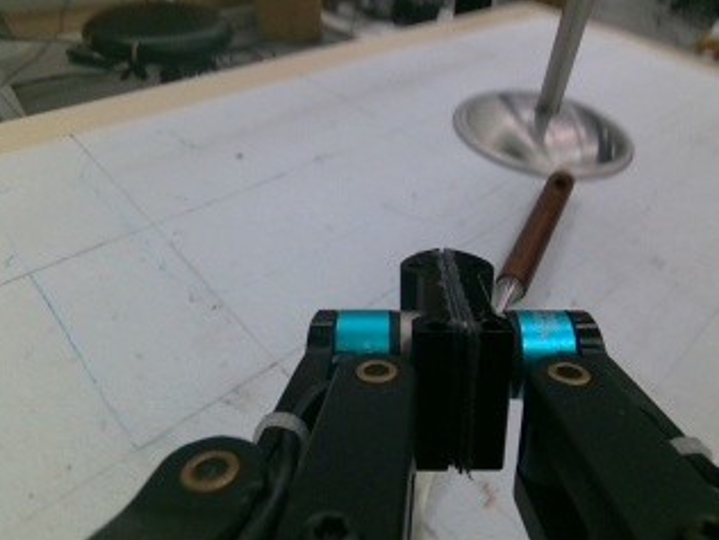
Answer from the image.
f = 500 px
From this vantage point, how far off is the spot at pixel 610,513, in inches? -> ~1.9 in
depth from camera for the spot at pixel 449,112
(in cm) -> ~42.2 cm
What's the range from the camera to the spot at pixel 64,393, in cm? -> ~21.4 cm
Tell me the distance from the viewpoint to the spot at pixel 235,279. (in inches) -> ~10.5 in
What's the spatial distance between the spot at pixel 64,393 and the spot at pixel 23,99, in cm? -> ~184.1 cm
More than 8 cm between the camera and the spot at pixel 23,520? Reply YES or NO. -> YES
